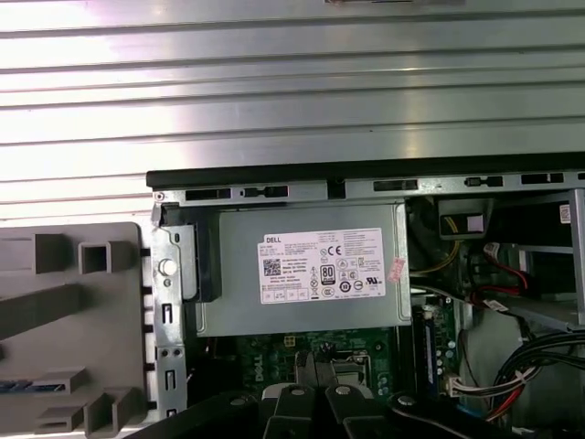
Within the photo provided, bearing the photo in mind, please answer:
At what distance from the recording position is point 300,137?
38.6 centimetres

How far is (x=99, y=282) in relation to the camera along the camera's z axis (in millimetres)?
370

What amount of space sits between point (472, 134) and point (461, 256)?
0.436 ft

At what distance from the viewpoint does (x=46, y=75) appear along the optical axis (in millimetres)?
382

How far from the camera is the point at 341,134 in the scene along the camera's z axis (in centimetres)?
38.7

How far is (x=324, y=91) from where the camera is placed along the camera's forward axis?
0.388 metres

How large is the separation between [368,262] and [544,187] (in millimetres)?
117

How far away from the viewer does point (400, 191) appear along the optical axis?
0.217 metres

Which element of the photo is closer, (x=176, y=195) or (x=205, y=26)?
(x=176, y=195)

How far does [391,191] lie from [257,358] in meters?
0.230

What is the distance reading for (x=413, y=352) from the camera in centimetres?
35.8

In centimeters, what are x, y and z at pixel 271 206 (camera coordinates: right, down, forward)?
(-1.2, -1.1, 22.2)

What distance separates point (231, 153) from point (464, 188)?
9.51 inches

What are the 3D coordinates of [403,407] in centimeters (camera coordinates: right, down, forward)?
(3.3, 5.3, 10.5)

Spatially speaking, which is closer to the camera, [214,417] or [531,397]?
[214,417]

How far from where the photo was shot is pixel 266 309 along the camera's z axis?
223mm

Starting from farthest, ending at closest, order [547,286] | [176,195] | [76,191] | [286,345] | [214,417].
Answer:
[76,191]
[286,345]
[547,286]
[176,195]
[214,417]

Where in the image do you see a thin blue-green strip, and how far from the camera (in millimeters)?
(18, 386), 348 millimeters
